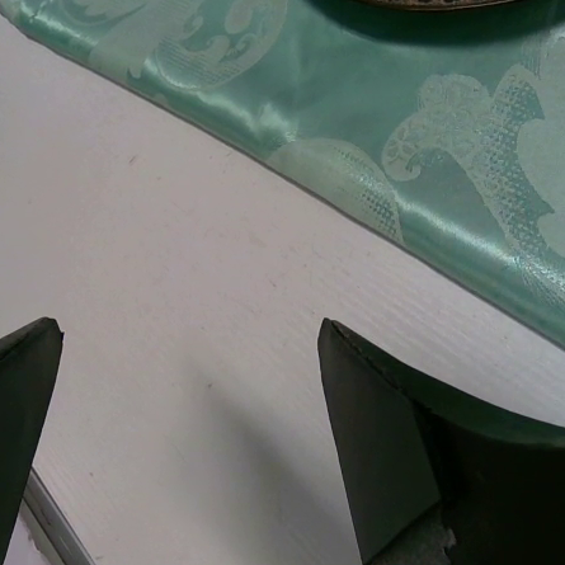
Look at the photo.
**Question:** How far is the fingertip position from the cloth at (x=456, y=130)? Measure in cm. No need to be exact. Return JSON.
**Answer:** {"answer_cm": 14}

